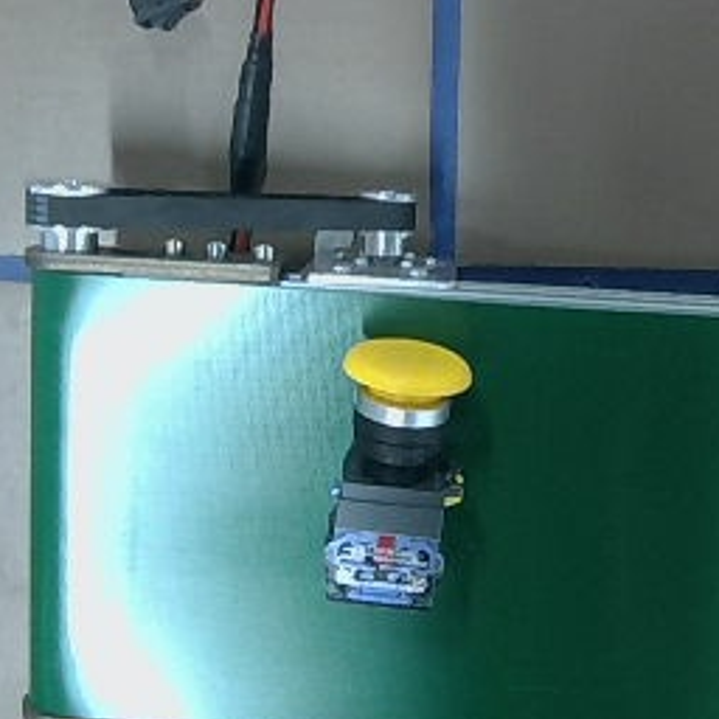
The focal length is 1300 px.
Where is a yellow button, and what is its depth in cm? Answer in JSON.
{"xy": [403, 372], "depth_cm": 40.5}
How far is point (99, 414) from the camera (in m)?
0.412
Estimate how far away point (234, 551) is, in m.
0.418
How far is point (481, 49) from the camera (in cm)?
46.5
